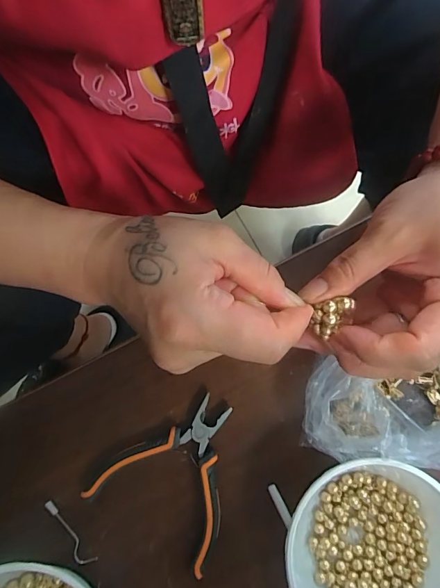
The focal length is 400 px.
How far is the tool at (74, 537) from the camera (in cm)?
28.0
